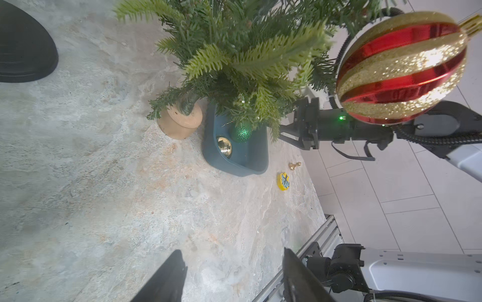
[request] The red-and-gold ornament at (x=402, y=65) doesn't move. Which way, right or left, does the green glitter ornament at (x=238, y=136) need to travel in the image to reach it?
[reply] right
[request] Which way — right or left — should the gripper move to line up with the shiny gold ornament at (x=223, y=141)?
[reply] left
[request] Is the red-and-gold ornament at (x=402, y=65) located up or down from the green glitter ornament at (x=238, y=136), as seen in the picture?
[reply] up
[request] Would the fingertips overshoot the level of the red-and-gold ornament at (x=402, y=65) were the gripper moved 20cm forward along its axis? Reply YES or NO.
[reply] YES
